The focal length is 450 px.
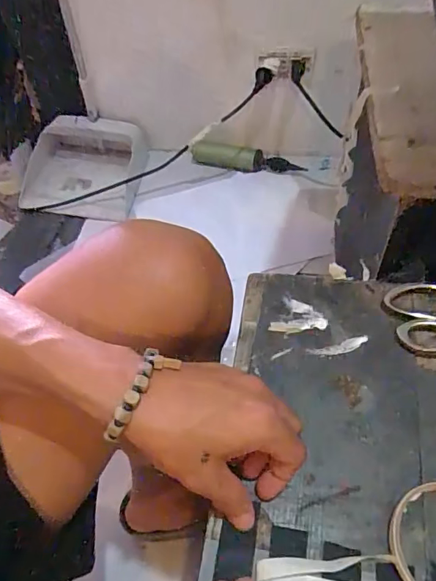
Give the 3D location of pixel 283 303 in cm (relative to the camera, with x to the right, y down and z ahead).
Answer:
(6.1, 1.4, 41.9)

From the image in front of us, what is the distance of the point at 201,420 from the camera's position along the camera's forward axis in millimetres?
262

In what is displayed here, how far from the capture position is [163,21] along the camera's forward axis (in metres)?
0.993

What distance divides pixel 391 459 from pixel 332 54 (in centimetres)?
85.6

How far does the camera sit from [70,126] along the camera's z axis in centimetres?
113.0

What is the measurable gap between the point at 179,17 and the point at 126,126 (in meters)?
0.259

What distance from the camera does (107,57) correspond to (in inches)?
41.34

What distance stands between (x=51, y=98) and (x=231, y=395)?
104.0cm

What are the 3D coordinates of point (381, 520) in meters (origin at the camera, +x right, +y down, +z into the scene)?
(0.116, 0.165, 0.306)

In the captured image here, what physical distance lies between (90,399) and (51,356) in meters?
0.037

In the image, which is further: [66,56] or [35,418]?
[66,56]

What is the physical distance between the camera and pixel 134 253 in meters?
0.361

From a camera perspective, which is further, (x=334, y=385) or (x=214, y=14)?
(x=214, y=14)

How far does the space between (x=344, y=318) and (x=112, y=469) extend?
465 mm

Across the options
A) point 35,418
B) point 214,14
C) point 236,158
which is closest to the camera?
point 35,418

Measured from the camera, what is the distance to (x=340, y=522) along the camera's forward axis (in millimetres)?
305

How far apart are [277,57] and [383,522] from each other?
2.966 ft

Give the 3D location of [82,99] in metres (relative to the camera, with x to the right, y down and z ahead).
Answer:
(-0.304, -0.421, 1.072)

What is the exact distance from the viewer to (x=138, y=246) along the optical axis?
0.361 meters

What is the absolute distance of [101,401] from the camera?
0.259 meters

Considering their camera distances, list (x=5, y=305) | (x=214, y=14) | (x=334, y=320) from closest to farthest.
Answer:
(x=5, y=305) < (x=334, y=320) < (x=214, y=14)

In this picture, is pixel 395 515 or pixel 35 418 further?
pixel 35 418

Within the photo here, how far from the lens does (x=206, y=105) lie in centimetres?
112.1
